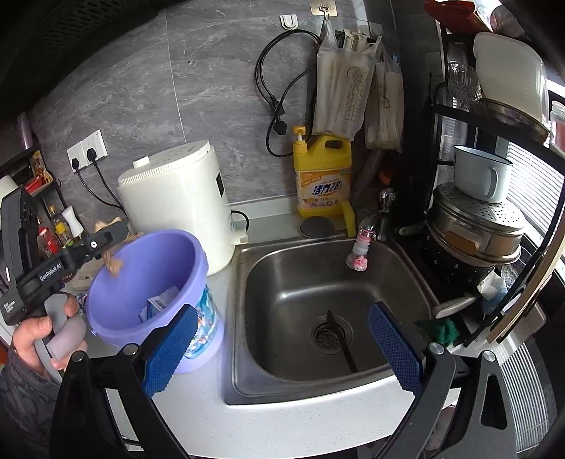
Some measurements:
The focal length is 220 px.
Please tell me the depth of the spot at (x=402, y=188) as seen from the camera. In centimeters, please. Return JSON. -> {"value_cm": 42.1}
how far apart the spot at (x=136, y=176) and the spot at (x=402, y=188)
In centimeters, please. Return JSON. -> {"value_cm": 52.9}
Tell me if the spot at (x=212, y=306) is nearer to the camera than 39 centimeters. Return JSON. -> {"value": true}
